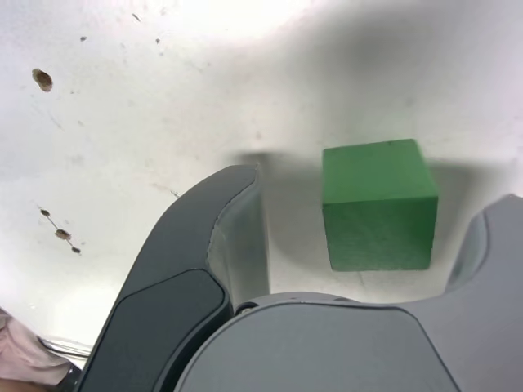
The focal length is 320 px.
How long is the green cube, as best you can tell (cm)? Format: JSON
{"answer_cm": 5.4}
What's the green cube's width (cm)? Format: JSON
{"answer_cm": 3.9}
Need depth of the green cube from the camera. (Unit: cm) Format: JSON
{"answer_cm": 11.6}
